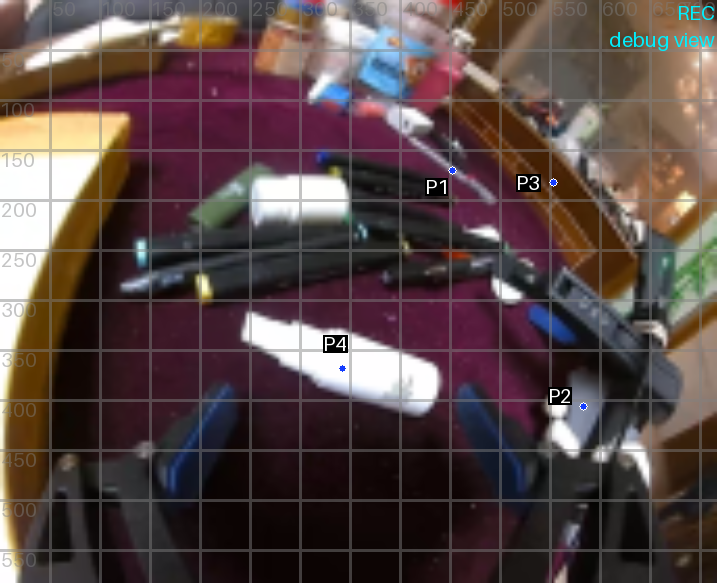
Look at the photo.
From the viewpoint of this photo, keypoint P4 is 145 mm away.
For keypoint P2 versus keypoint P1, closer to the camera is keypoint P2.
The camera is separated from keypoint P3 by 845 mm.
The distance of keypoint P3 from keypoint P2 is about 956 mm.
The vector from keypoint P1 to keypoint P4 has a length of 342 mm.
